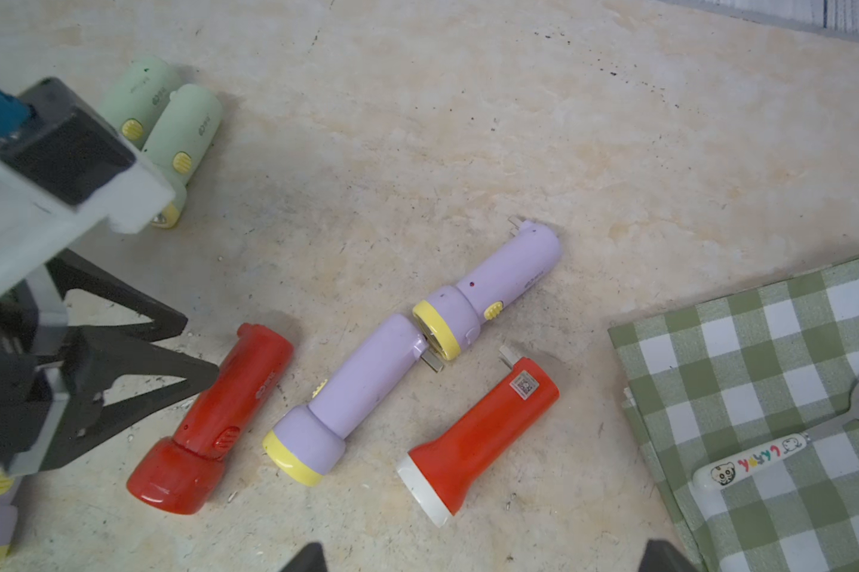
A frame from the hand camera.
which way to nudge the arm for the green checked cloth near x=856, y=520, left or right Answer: Right.
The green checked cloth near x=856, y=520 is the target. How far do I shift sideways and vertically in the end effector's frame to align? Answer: 23.3 centimetres to the right, 13.2 centimetres down.
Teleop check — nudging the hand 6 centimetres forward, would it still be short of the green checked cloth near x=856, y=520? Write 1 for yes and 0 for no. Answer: 1
